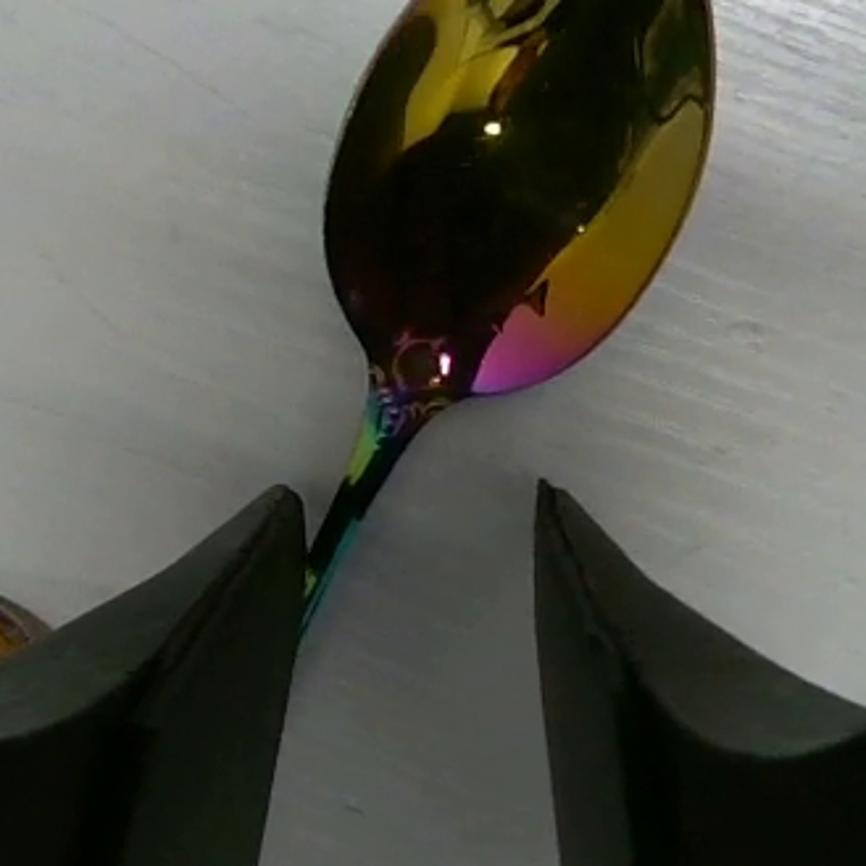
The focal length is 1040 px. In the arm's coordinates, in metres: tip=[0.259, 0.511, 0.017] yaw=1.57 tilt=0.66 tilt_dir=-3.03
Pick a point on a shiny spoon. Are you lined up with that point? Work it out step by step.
Shiny spoon: pixel (527, 127)
Spot straight below the gripper: (418, 513)
Gap right in the image ≈ 0.016 m
Gap up in the image ≈ 0.054 m
Image right, in the arm's axes = (cos(yaw), sin(yaw)) = (cos(1.57), sin(1.57)) = (0.001, 1.000)
Image up, in the arm's axes = (-sin(yaw), cos(yaw)) = (-1.000, 0.001)
Move = gap right × image right + gap up × image up = 0.016 × (0.001, 1.000) + 0.054 × (-1.000, 0.001) = (-0.054, 0.016) m
Target = tip + move = (0.259, 0.511) + (-0.054, 0.016) = (0.205, 0.527) m
Distance to move = √((-0.054)² + 0.016²) = 0.056 m
Lined up (within 0.02 m)? 0.056 ≥ 0.02, so no
